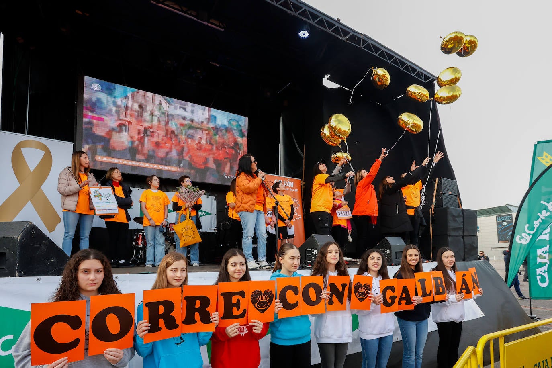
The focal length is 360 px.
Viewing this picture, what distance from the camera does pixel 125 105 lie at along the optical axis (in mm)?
6598

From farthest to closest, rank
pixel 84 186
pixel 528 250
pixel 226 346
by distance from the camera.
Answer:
pixel 528 250 → pixel 84 186 → pixel 226 346

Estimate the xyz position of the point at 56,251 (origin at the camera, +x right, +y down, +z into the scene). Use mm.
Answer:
(-1640, 502, 2658)

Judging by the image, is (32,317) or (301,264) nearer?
(32,317)

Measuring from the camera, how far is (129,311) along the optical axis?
6.19ft

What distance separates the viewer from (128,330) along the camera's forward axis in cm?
187

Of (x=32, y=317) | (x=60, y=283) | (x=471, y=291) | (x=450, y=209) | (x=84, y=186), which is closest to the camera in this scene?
(x=32, y=317)

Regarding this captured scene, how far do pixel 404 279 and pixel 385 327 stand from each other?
1.58ft

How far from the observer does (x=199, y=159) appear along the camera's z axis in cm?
728

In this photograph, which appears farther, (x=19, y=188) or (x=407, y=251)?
(x=19, y=188)

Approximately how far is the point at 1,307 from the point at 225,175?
542 cm

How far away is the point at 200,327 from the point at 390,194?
183 inches

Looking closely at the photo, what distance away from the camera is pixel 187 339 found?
213 cm

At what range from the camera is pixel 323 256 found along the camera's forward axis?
2943mm

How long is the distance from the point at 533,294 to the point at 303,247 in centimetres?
350

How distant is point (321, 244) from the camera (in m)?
4.22

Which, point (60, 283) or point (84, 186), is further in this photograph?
point (84, 186)

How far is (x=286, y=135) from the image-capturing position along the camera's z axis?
897 centimetres

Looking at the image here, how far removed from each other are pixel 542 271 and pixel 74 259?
5.93m

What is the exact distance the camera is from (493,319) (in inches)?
204

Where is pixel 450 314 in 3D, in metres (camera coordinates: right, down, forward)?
(1.68, 1.26, 3.44)

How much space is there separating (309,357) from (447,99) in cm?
566

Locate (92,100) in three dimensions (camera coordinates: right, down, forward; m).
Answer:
(-3.23, -1.46, 6.26)
